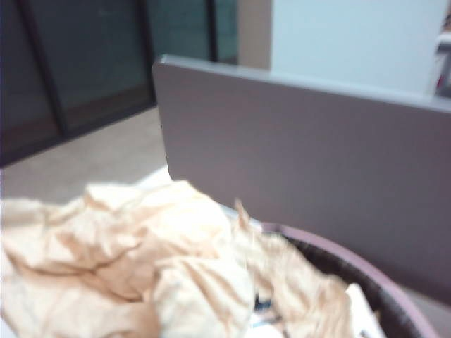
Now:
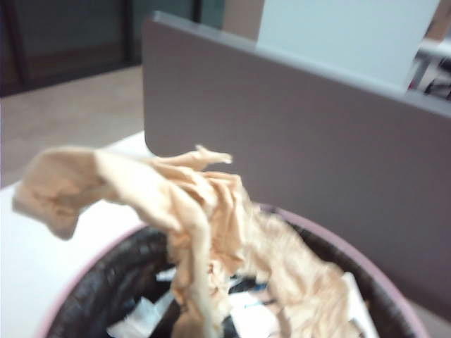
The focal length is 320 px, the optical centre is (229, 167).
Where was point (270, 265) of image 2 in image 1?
[273, 283]
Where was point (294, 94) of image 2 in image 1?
[298, 112]
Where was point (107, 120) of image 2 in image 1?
[140, 157]
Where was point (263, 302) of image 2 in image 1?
[269, 320]
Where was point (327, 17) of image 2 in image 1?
[337, 29]
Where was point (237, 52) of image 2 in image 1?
[239, 80]
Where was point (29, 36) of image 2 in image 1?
[63, 91]
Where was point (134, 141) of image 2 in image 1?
[160, 176]
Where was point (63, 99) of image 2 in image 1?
[99, 144]
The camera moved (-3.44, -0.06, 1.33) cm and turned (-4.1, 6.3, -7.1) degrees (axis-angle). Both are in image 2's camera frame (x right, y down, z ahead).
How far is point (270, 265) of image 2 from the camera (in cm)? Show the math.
In image 1: (273, 283)
Lens distortion: small
Without the rotation = (273, 283) rotated by (4.1, -6.3, 7.1) degrees = (224, 259)
Parallax in x = 224 - 270 = -46 px
Pixels from centre = 224 - 229 = -5 px
Depth = (focal length × move right - pixels from centre × move ahead) / parallax = (320 × (-3.44) - (-5) × 1.33) / (-46) = (-1100.8 - (-6.65)) / (-46) = -1094.15 / (-46) = 23.8 cm
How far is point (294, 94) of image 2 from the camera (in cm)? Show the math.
In image 1: (298, 112)
Lens distortion: small
Without the rotation = (298, 112) rotated by (4.1, -6.3, 7.1) degrees = (270, 96)
Parallax in x = 270 - 294 = -24 px
Pixels from centre = 270 - 229 = 41 px
Depth = (focal length × move right - pixels from centre × move ahead) / parallax = (320 × (-3.44) - 41 × 1.33) / (-24) = (-1100.8 - 54.53) / (-24) = -1155.33 / (-24) = 48.1 cm
